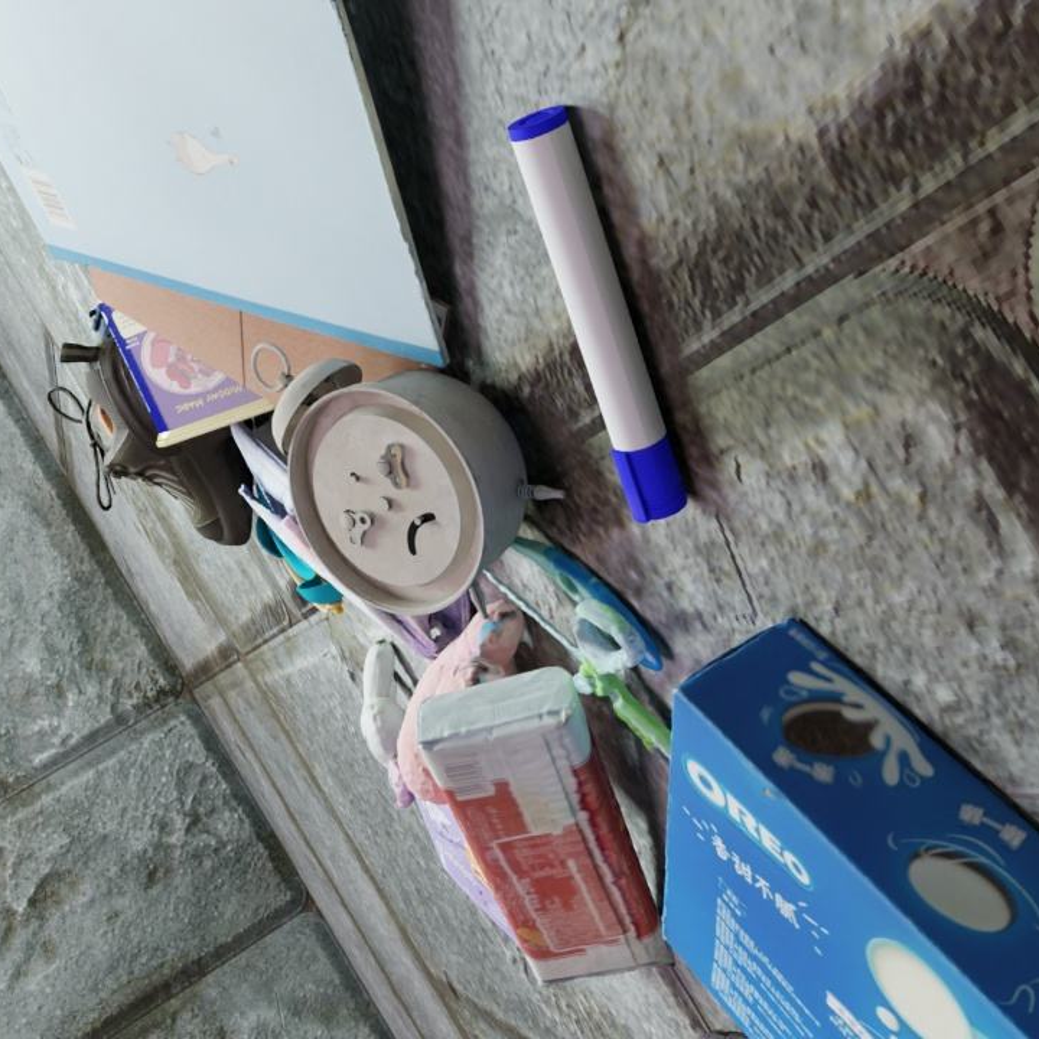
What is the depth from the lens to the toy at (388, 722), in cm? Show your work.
Opposite edges: (390, 641), (398, 806)
Real span across the view ≈ 12.1 cm
Span in the image = √((398 − 390)² + (806 − 641)²) = 165 px
Focal length ≈ 1320 px
Distance from the camera = focal length × real span ÷ span in the image = 1320 × 12.1 ÷ 165 = 96.8 cm
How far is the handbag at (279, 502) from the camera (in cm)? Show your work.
Opposite edges: (230, 432), (460, 631)
Real span across the view ≈ 17.7 cm
Span in the image = √((460 − 230)² + (631 − 432)²) = 304 px
Distance from the camera = focal length × real span ÷ span in the image = 1320 × 17.7 ÷ 304 = 76.9 cm
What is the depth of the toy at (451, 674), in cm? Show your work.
Opposite edges: (510, 602), (407, 797)
Real span across the view ≈ 11.5 cm
Span in the image = √((510 − 407)² + (797 − 602)²) = 221 px
Distance from the camera = focal length × real span ÷ span in the image = 1320 × 11.5 ÷ 221 = 68.7 cm
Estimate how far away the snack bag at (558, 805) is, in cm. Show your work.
Opposite edges: (486, 682), (591, 976)
Real span across the view ≈ 15.8 cm
Span in the image = √((591 − 486)² + (976 − 682)²) = 312 px
Distance from the camera = focal length × real span ÷ span in the image = 1320 × 15.8 ÷ 312 = 66.8 cm
